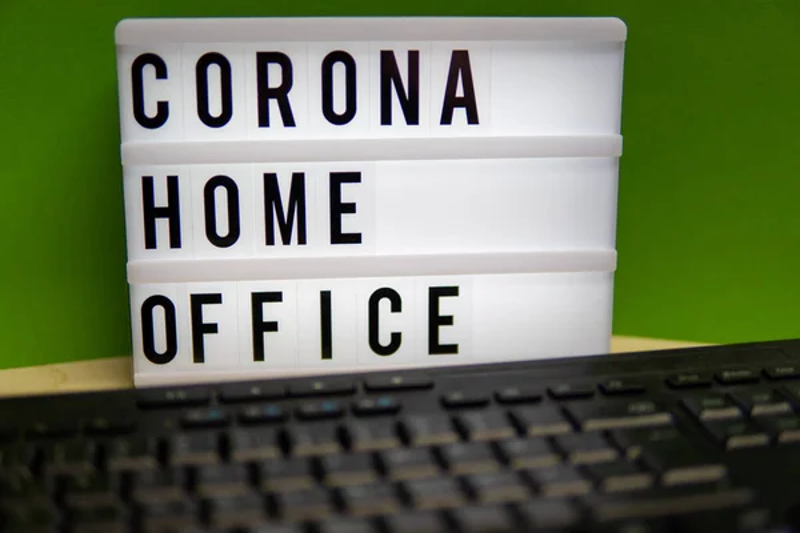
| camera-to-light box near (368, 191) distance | 50.4 cm |
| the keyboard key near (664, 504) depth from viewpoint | 38.6 cm |
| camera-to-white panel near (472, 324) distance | 52.1 cm |
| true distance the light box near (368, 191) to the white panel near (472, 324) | 6.6 cm |
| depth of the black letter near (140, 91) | 48.6 cm |
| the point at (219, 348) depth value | 51.1 cm |
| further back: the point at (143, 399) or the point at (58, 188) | the point at (58, 188) |
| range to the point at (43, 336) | 56.1 cm |
